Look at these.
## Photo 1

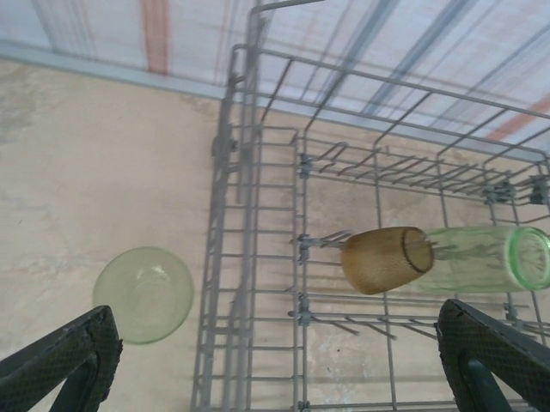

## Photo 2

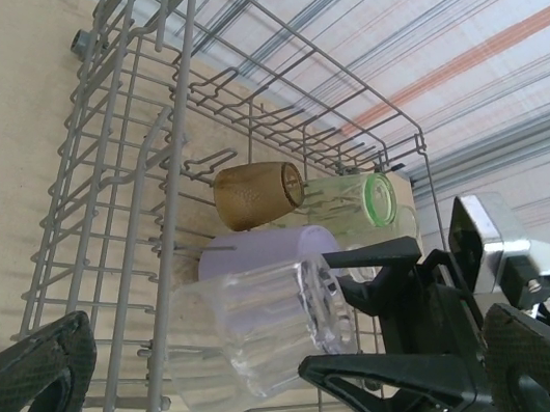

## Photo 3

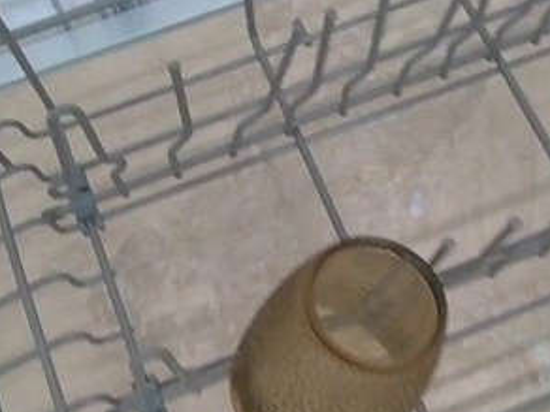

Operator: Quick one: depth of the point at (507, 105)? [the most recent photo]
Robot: 40.9 cm
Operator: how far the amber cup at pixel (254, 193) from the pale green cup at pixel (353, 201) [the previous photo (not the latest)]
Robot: 10.7 cm
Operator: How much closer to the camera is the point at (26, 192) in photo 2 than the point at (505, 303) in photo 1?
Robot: 10.6 cm
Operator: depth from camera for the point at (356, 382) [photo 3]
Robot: 22.5 cm
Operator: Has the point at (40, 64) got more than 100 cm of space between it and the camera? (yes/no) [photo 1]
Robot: no
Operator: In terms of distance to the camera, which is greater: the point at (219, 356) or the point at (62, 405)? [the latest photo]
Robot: the point at (219, 356)
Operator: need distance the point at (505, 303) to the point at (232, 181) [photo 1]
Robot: 42.2 cm
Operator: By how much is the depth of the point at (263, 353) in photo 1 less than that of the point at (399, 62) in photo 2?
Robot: 27.3 cm
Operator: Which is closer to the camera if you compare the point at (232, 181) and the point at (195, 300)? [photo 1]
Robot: the point at (195, 300)
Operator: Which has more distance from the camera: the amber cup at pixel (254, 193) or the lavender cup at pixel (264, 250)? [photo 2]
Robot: the amber cup
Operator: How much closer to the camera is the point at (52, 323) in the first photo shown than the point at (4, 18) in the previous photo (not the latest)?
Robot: 5.3 cm
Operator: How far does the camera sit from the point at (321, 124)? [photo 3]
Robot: 41.0 cm
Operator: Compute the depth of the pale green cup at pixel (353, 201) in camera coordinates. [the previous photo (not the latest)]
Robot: 43.6 cm
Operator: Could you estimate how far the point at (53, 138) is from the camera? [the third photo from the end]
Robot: 41.3 cm
